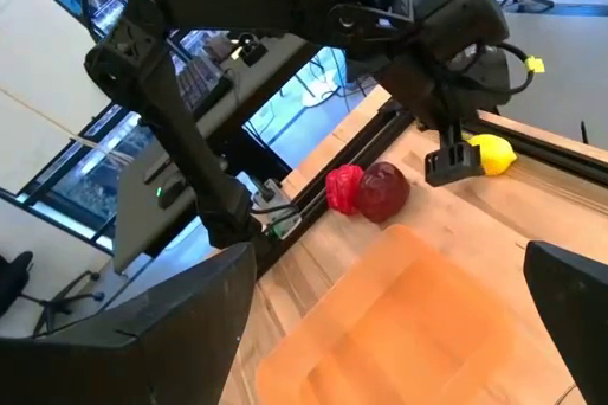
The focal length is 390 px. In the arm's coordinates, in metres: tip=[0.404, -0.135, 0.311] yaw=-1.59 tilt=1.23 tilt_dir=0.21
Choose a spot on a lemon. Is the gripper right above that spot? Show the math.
Lemon: pixel (491, 155)
Spot straight below the gripper: below the image
Gap right in the image ~ 0.012 m
Gap up in the image ~ 0.327 m
Image right, in the arm's axes = (cos(yaw), sin(yaw)) = (cos(-1.59), sin(-1.59)) = (-0.019, -1.000)
Image up, in the arm's axes = (-sin(yaw), cos(yaw)) = (1.000, -0.019)
Move = gap right * image right + gap up * image up = 0.012 * (-0.019, -1.000) + 0.327 * (1.000, -0.019) = (0.327, -0.018) m
Target = tip + move = (0.404, -0.135) + (0.327, -0.018) = (0.731, -0.153) m
Distance to move = sqrt(0.327**2 + (-0.018)**2) = 0.327 m
Lined up (within 0.02 m)? 0.327 >= 0.02, so no
